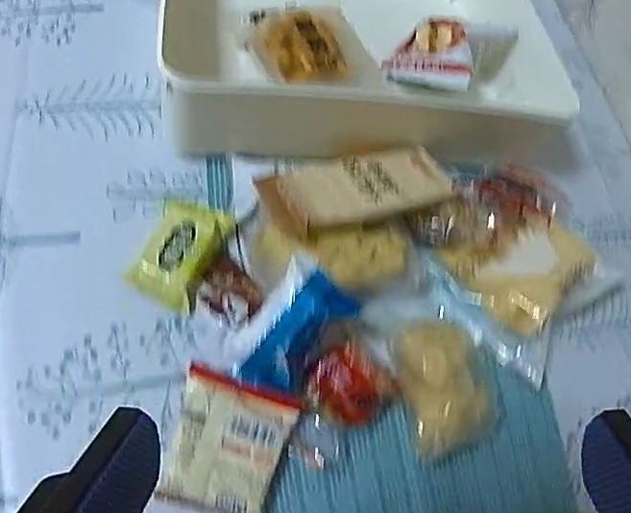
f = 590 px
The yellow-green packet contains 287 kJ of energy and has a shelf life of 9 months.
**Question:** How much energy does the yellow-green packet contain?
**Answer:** 287 kJ

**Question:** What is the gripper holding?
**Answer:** Nothing

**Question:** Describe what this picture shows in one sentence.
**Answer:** A pile of assorted wrapped snacks lies on a tree-patterned tablecloth in front of a white tray holding two more packets, with dark gripper fingertips at the lower corners.

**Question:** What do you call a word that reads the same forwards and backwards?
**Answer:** A palindrome

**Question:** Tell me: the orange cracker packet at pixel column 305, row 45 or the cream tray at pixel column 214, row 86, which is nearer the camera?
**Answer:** cream tray

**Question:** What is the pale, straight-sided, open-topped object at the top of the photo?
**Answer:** A tray

